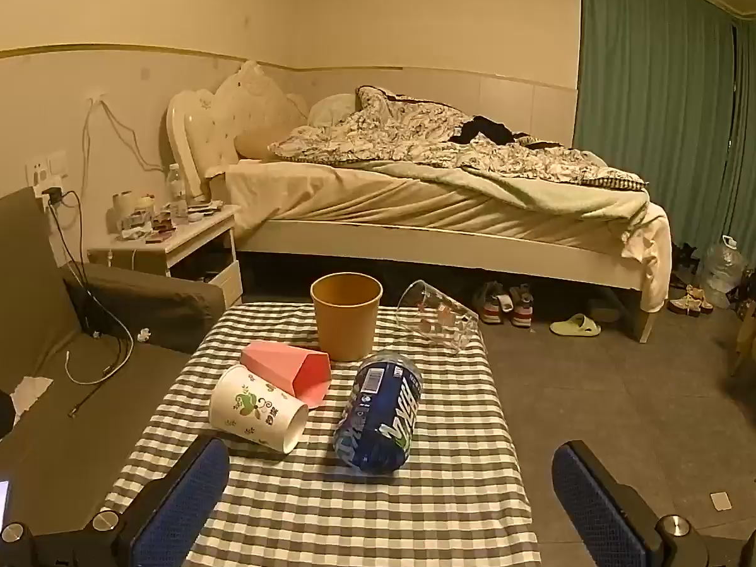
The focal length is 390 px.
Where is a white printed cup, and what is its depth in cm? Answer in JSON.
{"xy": [250, 409], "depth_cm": 33.6}
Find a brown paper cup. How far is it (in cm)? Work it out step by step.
Pixel: (348, 317)
Endpoints: (316, 321), (377, 311)
Size in the image = sqrt((377 - 316)**2 + (321 - 311)**2) = 62 px
True size ~ 7.4 cm
Depth = focal length * true size / size in the image = 390 * 7.4 / 62 = 46.5 cm
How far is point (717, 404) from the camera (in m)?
1.144
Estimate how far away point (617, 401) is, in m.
1.185
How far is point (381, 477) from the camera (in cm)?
34.5
